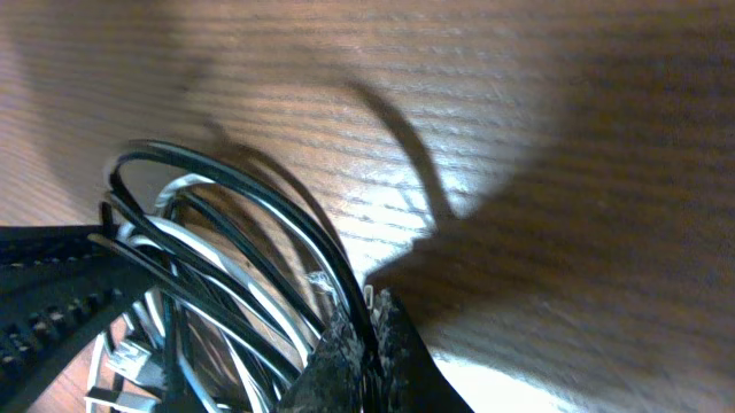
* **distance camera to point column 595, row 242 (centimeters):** 6.9
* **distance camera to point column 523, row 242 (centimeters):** 7.5
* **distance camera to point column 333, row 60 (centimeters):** 8.4
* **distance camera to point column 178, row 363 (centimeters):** 14.0
